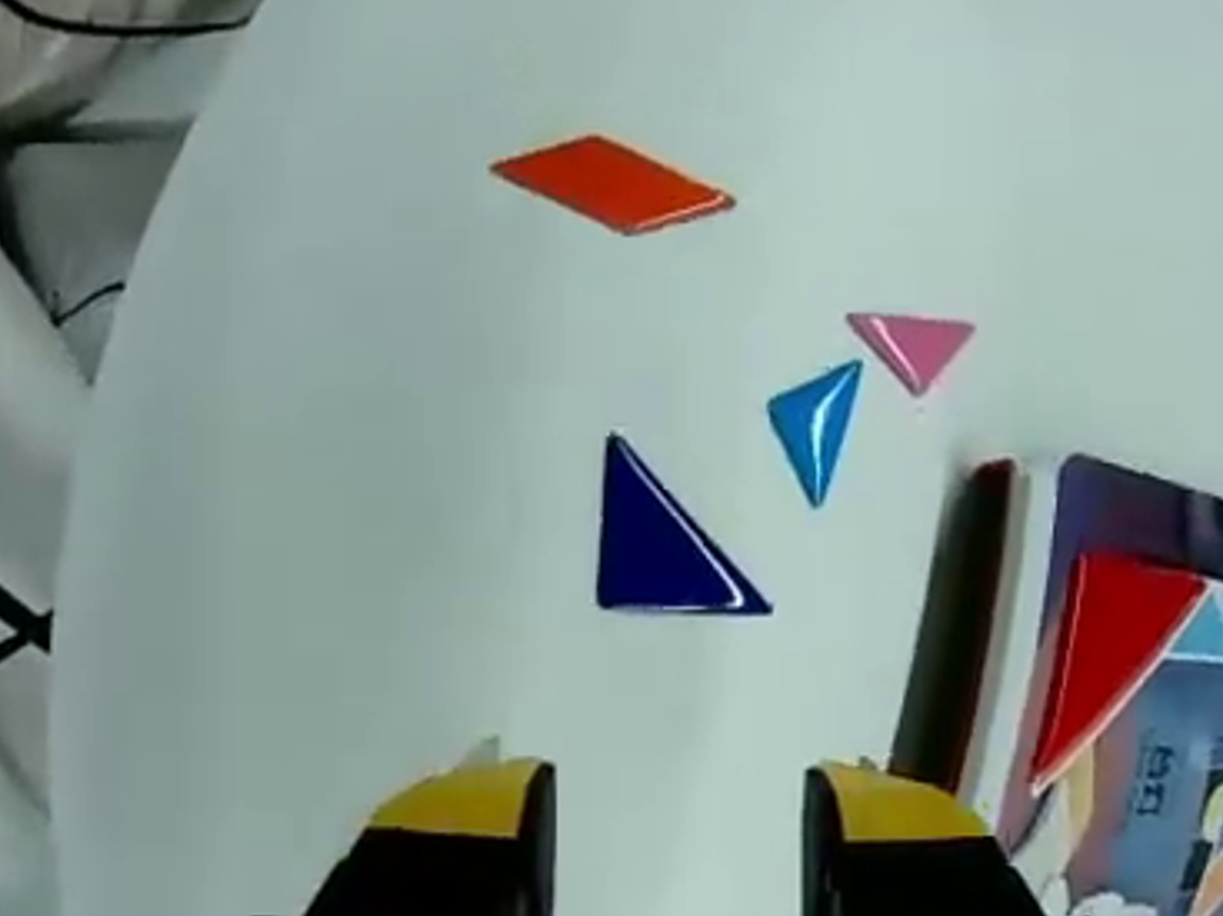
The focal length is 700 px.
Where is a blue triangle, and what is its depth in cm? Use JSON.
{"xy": [658, 567], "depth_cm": 16.9}
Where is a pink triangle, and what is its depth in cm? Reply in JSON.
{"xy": [911, 344], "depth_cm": 18.5}
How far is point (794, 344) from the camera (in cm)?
18.0
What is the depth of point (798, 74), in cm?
19.1
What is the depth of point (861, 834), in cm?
8.3
